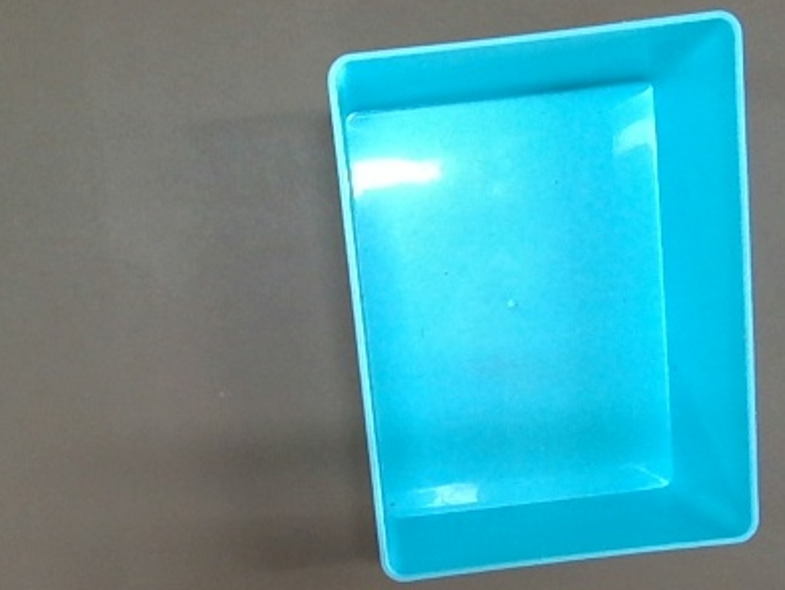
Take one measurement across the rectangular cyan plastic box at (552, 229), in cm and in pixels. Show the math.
Actual span ≈ 31.6 cm
Opposite edges: (531, 34), (589, 559)
Span in pixels = √((589 - 531)² + (559 - 34)²) = 528 px
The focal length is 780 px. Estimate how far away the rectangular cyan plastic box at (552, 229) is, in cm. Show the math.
Depth = focal length × actual span / span in pixels = 780 × 31.6 / 528 = 46.7 cm
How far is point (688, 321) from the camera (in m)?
0.531
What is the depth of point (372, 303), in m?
0.557
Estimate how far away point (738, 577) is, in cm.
58.8
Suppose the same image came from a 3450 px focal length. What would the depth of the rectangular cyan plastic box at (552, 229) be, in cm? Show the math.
Depth = focal length × actual span / span in pixels = 3450 × 31.6 / 528 = 206.5 cm
